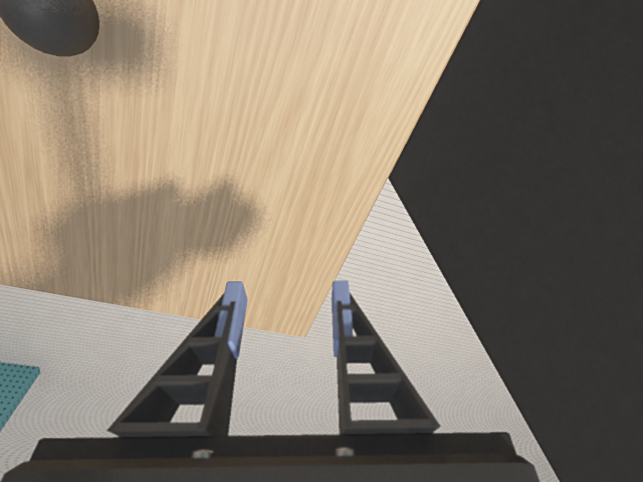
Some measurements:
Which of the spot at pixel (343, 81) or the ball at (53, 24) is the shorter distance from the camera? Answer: the ball at (53, 24)
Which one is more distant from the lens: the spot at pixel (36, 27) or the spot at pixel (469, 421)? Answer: the spot at pixel (469, 421)
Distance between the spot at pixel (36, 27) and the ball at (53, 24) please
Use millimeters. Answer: about 8 mm
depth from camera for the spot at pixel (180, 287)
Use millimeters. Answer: about 314 mm
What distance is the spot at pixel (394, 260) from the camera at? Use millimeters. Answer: about 1320 mm
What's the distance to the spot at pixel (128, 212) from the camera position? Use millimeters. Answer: about 264 mm
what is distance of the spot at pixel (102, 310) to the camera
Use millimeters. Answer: about 1356 mm
